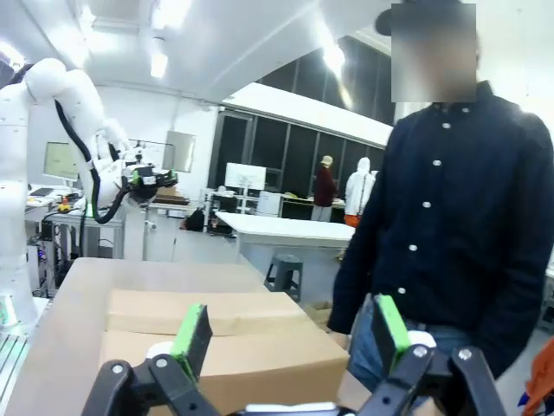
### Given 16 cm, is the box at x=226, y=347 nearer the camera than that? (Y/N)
N

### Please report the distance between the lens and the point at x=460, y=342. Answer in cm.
47.5 cm

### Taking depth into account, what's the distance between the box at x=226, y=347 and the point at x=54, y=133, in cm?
558.3 cm

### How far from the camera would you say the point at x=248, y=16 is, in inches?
96.6 in

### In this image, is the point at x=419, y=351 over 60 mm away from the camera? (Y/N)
Y

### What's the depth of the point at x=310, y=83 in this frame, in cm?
563.7 cm

